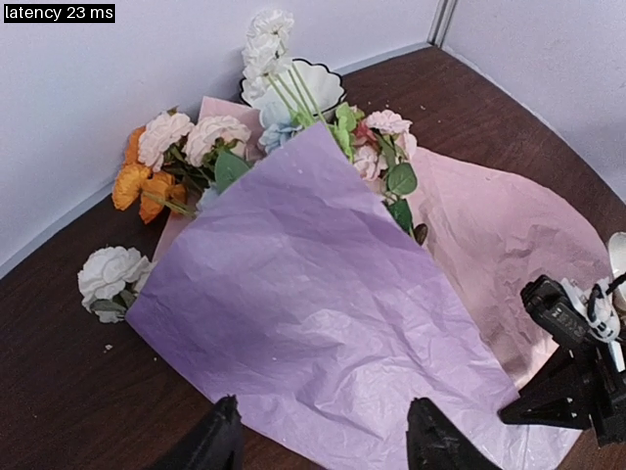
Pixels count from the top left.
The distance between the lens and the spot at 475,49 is 58.0 centimeters.
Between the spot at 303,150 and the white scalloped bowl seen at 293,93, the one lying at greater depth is the white scalloped bowl seen at 293,93.
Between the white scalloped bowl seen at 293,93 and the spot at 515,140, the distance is 35.9 centimeters.
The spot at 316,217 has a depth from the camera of 14.7 centimeters.
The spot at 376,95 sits 47.1 centimeters from the camera.
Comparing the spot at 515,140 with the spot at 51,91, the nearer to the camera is the spot at 51,91.
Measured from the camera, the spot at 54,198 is 32.4 centimeters away.
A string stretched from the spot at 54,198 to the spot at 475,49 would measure 81.6 centimeters.
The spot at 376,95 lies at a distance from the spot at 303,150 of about 40.7 centimeters.
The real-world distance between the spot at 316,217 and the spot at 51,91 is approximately 33.6 centimeters.
